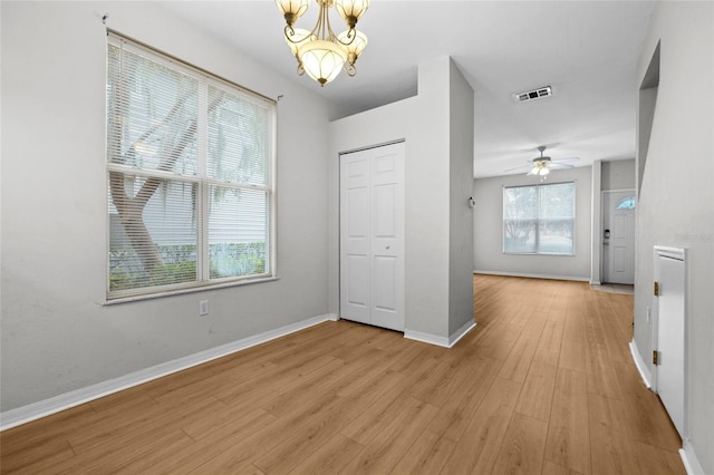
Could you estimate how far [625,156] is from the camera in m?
6.55

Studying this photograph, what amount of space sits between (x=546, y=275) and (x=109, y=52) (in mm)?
9144

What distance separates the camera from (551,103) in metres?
4.04

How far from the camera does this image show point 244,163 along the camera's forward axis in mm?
3031

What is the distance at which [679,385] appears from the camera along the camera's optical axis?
1614 mm

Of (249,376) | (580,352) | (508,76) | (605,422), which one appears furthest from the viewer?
(508,76)

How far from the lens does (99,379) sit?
6.76ft

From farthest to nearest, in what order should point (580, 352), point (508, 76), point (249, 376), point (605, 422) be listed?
point (508, 76) → point (580, 352) → point (249, 376) → point (605, 422)

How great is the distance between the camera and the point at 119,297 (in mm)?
2180

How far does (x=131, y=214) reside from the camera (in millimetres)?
2260

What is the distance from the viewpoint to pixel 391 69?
3.30 metres

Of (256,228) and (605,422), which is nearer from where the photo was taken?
(605,422)

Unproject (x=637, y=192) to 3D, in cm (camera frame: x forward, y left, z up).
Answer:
(279, -271, 44)

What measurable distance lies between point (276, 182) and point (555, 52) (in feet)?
10.5

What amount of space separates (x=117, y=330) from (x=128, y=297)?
25 cm

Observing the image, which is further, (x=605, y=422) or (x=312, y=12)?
(x=312, y=12)

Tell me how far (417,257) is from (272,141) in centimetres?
209

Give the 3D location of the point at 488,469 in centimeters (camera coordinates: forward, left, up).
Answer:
(142, -65, -115)

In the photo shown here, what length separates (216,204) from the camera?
9.24ft

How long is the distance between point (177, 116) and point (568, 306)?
5871mm

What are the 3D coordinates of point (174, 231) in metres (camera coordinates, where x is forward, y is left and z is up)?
(2.51, 1.58, 0.05)

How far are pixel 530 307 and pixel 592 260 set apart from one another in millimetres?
3685

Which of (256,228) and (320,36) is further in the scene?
(256,228)
